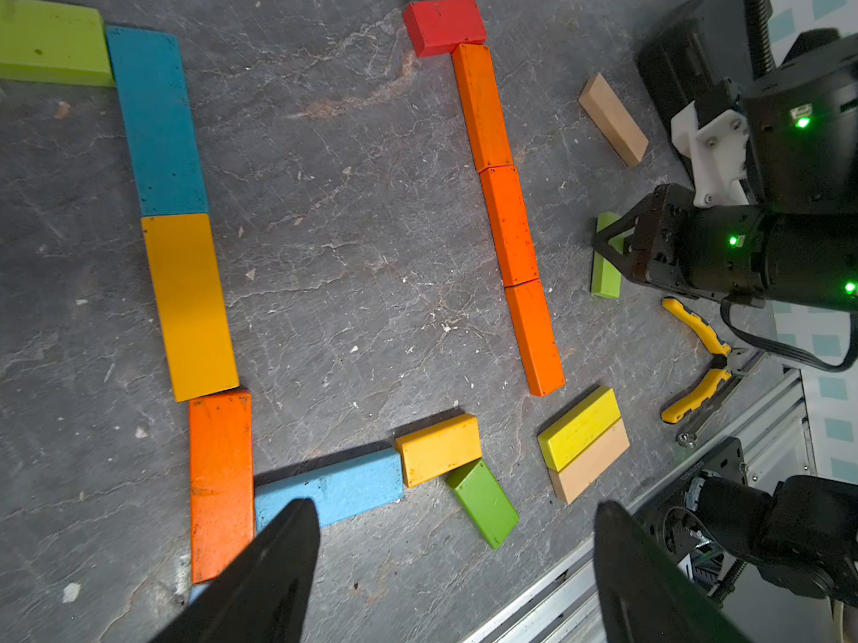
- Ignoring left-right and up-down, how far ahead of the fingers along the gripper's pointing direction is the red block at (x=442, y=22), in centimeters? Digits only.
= 28.2
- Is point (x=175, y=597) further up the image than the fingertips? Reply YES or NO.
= NO
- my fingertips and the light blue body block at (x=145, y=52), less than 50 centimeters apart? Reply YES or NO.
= YES
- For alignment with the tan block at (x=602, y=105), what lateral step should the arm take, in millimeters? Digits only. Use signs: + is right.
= 146
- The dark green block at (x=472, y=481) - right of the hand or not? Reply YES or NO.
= YES
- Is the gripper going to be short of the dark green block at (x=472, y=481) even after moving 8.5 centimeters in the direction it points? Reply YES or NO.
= YES
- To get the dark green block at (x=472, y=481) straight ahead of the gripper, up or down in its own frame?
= down
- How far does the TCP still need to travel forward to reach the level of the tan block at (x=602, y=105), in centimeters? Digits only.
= 35.2
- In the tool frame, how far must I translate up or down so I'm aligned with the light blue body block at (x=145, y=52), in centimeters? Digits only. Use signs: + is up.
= 10.8
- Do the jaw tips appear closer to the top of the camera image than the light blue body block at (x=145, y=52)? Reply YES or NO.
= NO
